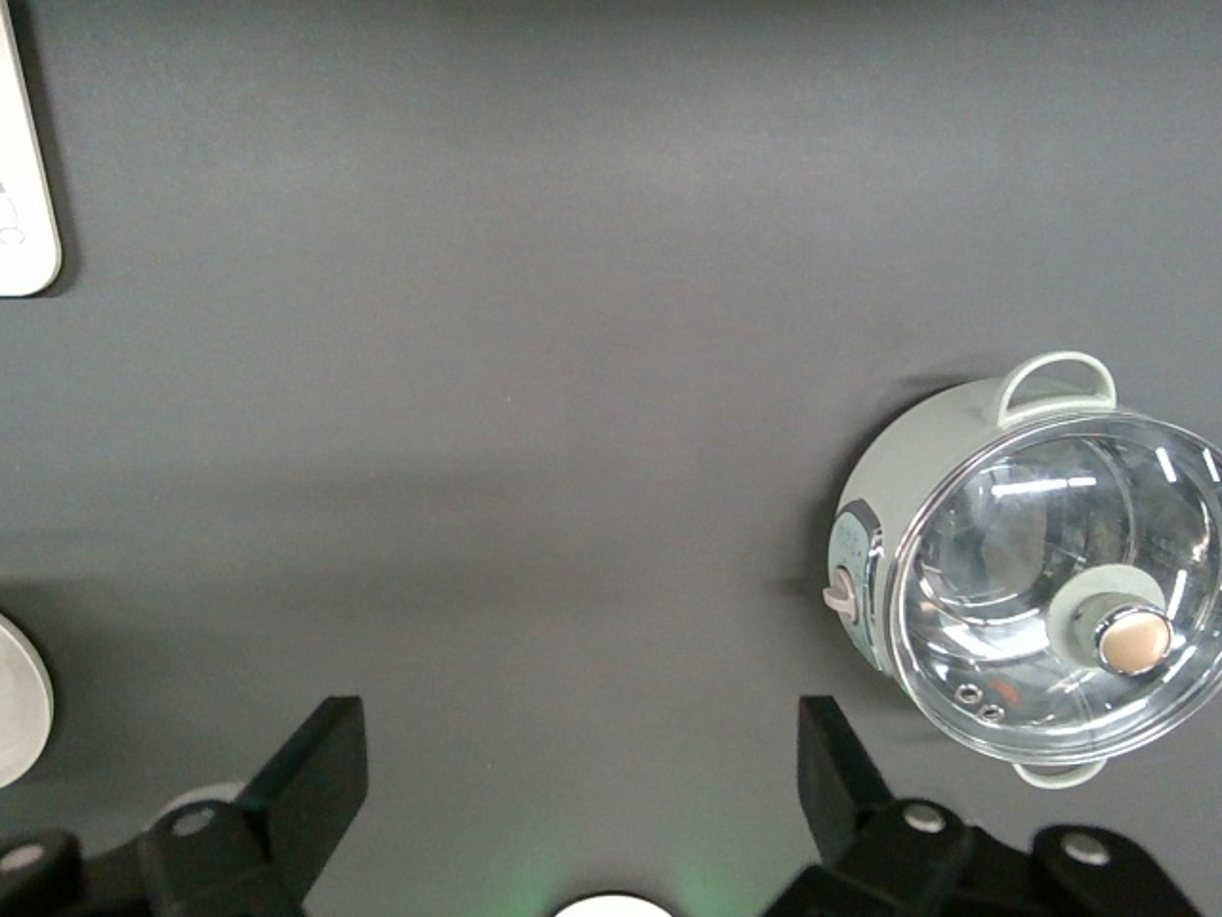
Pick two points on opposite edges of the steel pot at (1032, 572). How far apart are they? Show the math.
Actual size ≈ 24.1 cm
Edge pixels: (930, 719), (1153, 418)
Size in the image = √((1153 − 930)² + (719 − 418)²) = 375 px
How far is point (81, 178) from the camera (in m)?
0.519
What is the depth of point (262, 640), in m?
0.612
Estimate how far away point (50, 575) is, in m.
0.597
